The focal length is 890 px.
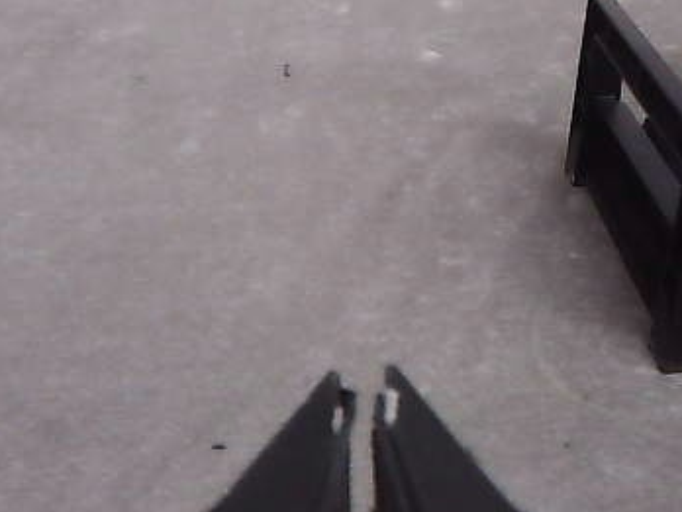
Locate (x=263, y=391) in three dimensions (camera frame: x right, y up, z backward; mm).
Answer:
(-24, -42, -285)

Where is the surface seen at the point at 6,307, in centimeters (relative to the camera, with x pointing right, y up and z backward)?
(-11.9, -1.8, -32.3)

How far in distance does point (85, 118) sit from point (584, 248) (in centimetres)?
24.6

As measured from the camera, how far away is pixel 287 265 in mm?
336

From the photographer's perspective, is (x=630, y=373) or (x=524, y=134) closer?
(x=630, y=373)

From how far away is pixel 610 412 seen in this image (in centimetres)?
27.3

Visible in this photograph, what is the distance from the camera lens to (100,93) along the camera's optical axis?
45.3 centimetres

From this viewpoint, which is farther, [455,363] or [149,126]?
[149,126]

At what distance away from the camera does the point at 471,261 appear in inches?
13.08

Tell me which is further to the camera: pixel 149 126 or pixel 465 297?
pixel 149 126

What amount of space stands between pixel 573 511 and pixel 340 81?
26.9cm

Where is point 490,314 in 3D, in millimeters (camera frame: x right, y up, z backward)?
(52, -20, -310)

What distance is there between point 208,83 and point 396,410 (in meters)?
0.37

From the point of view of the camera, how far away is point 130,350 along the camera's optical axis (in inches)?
11.94

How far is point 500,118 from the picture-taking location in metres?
0.42

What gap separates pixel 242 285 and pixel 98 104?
6.61 inches

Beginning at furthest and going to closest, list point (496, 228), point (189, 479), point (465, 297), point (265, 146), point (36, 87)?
1. point (36, 87)
2. point (265, 146)
3. point (496, 228)
4. point (465, 297)
5. point (189, 479)

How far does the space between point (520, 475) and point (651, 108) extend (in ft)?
0.40

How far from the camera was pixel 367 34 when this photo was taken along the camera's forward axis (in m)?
0.50

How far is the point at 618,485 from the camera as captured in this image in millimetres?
252

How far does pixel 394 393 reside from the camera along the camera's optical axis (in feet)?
0.39

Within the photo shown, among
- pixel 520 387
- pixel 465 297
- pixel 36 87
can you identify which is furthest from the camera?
pixel 36 87

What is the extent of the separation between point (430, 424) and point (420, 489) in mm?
16
